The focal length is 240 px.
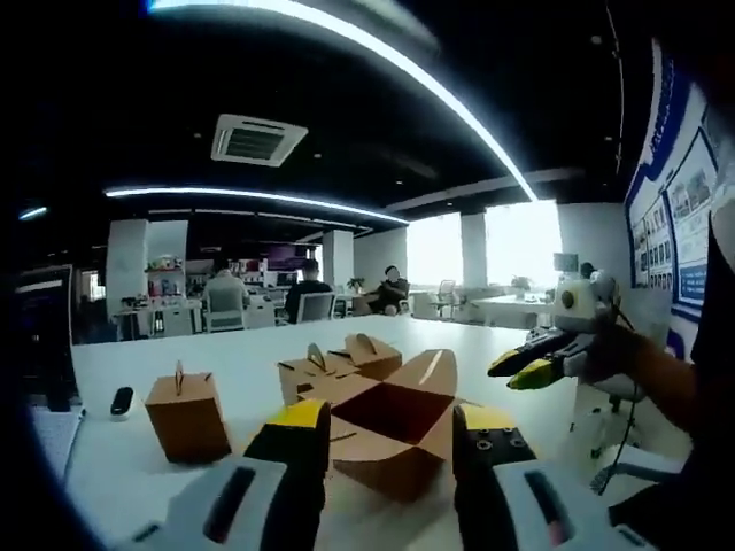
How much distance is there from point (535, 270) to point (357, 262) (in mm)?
4127

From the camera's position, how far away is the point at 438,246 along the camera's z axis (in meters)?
5.147

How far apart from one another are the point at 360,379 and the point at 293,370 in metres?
0.099

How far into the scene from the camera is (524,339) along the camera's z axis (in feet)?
2.443

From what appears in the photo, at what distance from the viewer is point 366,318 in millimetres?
1315

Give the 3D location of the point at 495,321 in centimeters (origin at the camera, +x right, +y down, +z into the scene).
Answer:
(125.4, 31.0, 251.9)

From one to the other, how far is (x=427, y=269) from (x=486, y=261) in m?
1.368

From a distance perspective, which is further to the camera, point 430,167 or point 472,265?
point 472,265

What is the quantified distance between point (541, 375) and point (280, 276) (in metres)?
3.570

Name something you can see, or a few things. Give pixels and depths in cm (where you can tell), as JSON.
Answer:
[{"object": "white table", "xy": [138, 471]}, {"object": "opened paper box", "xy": [393, 427], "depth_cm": 27.9}]

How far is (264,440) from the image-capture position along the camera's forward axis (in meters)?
0.066

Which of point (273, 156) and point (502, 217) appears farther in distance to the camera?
point (502, 217)

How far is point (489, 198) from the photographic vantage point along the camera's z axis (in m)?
4.135

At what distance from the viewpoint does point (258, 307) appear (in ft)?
9.499

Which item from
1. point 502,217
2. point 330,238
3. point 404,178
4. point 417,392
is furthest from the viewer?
point 330,238

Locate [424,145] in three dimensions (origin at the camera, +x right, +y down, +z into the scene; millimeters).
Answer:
(514, -1943, 2674)

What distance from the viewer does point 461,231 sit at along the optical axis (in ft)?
15.597

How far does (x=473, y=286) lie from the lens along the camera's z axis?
4569 mm
